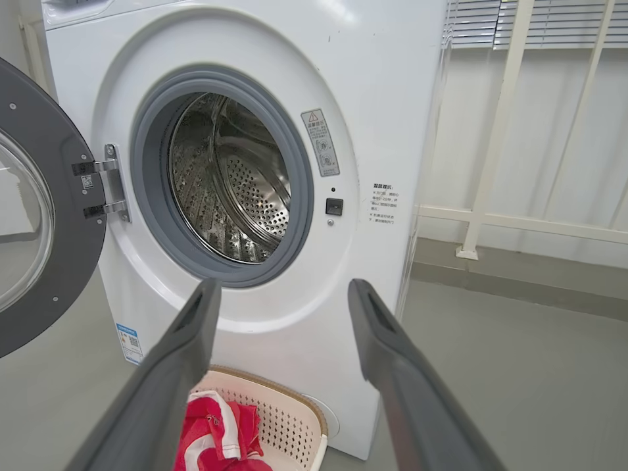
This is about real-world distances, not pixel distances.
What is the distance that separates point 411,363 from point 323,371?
1.616 feet

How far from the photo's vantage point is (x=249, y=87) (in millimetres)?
433

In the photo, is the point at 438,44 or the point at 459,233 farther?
the point at 459,233

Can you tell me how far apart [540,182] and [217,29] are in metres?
1.315

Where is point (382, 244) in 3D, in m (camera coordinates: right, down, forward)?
(0.084, 0.012, 0.424)

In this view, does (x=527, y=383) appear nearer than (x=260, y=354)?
No

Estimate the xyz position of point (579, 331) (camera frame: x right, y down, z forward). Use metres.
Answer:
(0.806, 0.293, 1.043)

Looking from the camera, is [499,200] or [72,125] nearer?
[72,125]

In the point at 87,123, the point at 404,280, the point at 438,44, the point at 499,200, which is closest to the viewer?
the point at 438,44

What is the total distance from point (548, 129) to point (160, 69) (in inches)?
52.16

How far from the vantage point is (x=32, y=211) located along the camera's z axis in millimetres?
447

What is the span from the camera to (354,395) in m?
0.521

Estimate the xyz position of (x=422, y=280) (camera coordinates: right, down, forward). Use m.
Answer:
(0.414, 0.178, 1.306)

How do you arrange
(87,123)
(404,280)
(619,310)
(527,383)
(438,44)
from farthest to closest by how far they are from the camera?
(619,310), (527,383), (87,123), (404,280), (438,44)

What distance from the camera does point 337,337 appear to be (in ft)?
1.622

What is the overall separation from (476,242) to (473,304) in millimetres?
275

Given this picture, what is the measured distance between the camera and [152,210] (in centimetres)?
57.3

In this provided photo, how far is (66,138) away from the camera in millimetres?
481

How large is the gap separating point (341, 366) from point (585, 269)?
123.7 cm

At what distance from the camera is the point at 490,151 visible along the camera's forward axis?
4.002 feet

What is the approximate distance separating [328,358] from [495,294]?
0.940 meters

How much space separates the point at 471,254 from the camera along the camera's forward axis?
132.2cm

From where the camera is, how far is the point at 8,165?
41.2 cm
